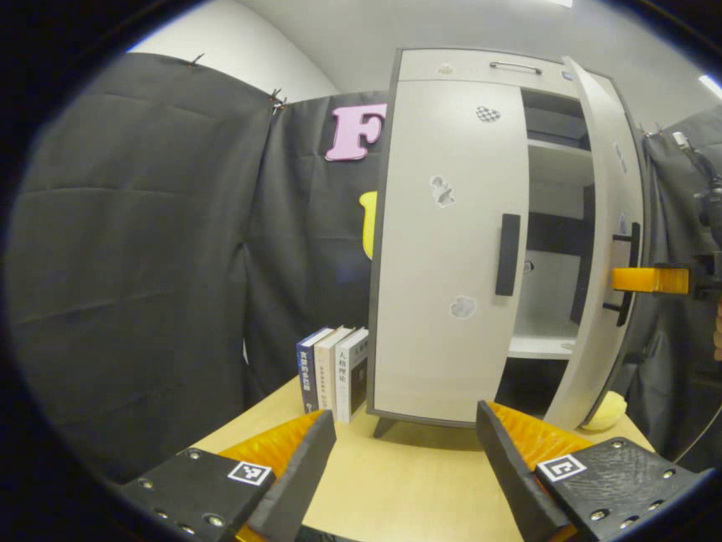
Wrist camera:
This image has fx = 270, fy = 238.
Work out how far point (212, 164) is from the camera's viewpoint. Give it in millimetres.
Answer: 884 millimetres
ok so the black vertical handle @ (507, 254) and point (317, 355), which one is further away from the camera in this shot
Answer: point (317, 355)
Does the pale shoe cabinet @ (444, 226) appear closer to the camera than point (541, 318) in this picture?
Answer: yes
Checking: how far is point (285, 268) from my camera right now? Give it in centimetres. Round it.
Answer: 107 centimetres
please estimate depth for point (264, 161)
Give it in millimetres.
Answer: 1093 millimetres
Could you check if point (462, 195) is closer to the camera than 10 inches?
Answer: no
